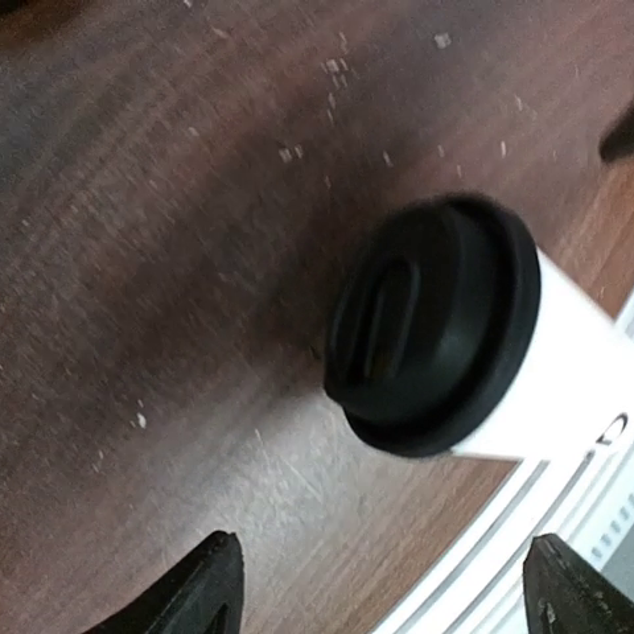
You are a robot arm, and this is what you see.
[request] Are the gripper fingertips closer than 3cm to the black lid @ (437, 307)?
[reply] No
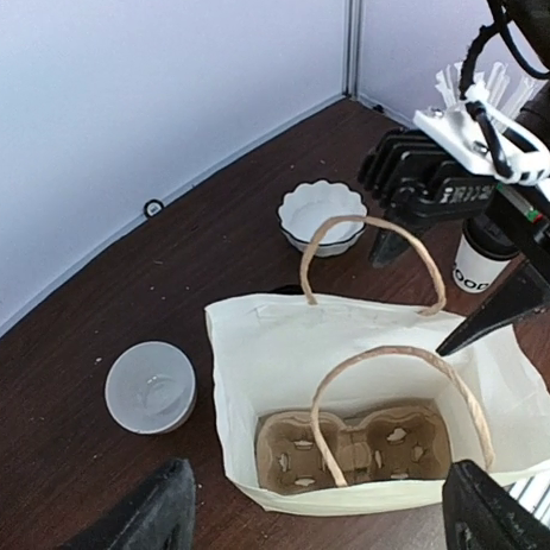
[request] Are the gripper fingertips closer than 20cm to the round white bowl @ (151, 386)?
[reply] No
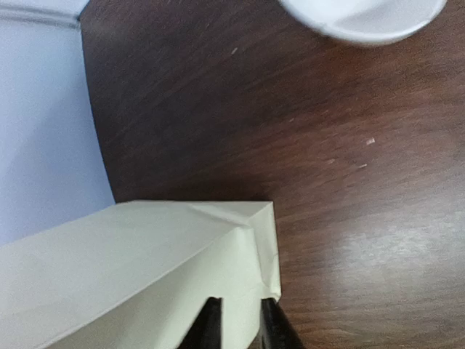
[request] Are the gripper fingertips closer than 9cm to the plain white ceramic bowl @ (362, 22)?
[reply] No
